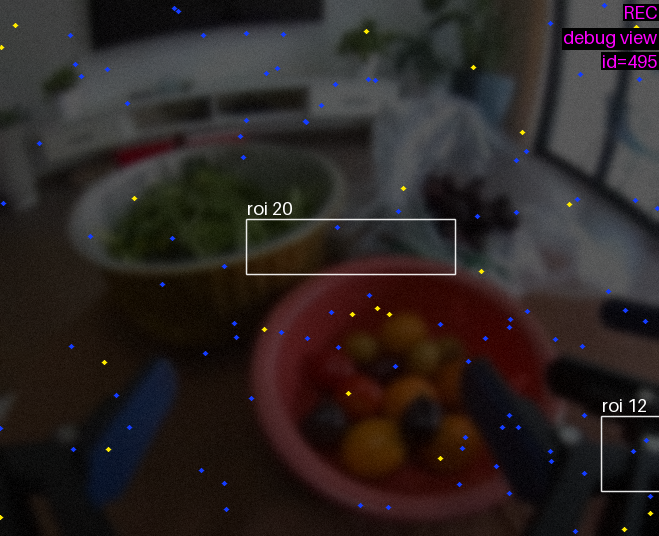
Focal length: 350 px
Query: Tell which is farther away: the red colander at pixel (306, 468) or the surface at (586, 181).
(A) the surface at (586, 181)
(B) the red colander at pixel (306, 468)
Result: A
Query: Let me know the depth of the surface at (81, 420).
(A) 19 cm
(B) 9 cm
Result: A
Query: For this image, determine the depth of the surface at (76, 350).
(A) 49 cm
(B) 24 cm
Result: B
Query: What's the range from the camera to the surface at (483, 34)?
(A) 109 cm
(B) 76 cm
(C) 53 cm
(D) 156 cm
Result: D
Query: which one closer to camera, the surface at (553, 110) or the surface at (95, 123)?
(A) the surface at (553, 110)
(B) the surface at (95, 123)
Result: B
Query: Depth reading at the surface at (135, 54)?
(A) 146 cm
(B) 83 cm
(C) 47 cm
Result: A
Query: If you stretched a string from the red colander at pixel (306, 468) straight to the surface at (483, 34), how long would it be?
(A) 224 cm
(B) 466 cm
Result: A
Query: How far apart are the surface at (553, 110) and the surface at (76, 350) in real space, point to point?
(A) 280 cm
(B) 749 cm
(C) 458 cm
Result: A
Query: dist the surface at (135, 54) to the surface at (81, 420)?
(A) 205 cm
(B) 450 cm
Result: A
